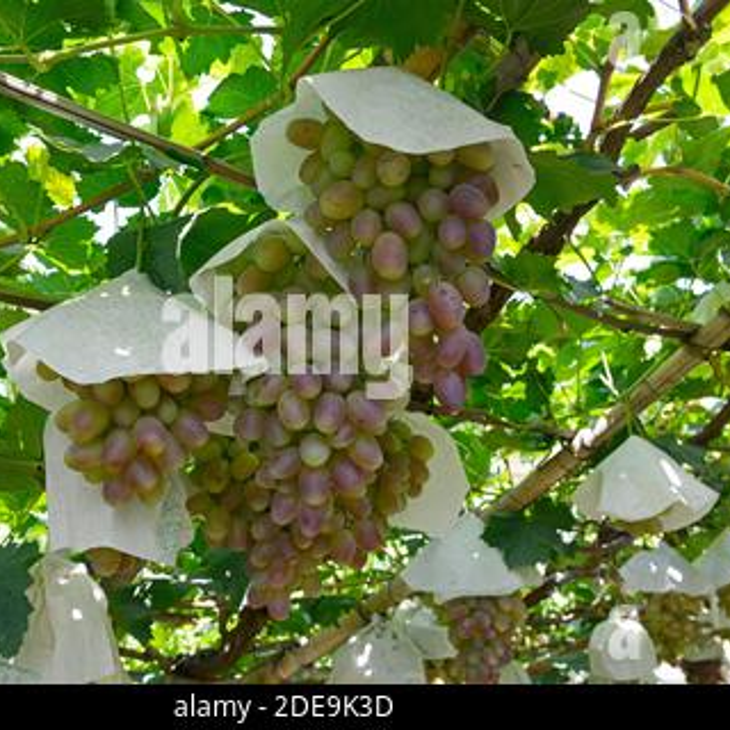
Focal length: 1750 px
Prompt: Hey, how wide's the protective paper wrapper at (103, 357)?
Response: Around 0.19 m.

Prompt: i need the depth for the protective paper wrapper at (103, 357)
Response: Around 1.21 m.

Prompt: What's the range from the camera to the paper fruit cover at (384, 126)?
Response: Around 1.19 m.

